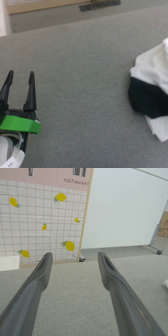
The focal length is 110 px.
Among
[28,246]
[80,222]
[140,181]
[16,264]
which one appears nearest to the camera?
[16,264]

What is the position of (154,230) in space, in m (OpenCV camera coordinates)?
(0.905, -0.286, 1.572)

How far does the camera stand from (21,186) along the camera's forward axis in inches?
23.45

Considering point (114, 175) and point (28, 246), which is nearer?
point (28, 246)

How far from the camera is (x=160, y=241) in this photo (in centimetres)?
218.1

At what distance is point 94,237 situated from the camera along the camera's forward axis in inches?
47.24

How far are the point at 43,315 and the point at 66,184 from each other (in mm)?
740

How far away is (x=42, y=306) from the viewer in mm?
225

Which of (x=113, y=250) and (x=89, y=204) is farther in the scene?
(x=113, y=250)

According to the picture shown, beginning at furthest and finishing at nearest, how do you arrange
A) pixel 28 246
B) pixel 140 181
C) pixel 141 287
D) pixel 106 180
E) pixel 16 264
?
pixel 140 181 → pixel 106 180 → pixel 28 246 → pixel 16 264 → pixel 141 287

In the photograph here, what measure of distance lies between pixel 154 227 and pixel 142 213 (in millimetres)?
334

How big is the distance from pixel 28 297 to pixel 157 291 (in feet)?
1.173

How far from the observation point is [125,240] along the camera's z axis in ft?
4.658

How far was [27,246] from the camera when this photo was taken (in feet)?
2.528

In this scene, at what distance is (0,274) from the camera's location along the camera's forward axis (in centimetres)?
29.4

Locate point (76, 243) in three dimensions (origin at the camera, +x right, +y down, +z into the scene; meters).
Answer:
(-0.063, -0.069, 0.935)

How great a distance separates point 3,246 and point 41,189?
44.1 cm

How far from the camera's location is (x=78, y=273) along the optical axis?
0.349 meters

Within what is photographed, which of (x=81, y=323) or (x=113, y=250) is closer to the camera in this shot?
(x=81, y=323)

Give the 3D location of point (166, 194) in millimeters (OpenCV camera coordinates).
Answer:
(952, -661, 1377)

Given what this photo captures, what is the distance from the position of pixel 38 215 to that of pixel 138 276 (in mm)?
648

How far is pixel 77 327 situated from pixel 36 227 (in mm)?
686

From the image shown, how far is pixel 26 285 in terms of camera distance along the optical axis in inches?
2.90
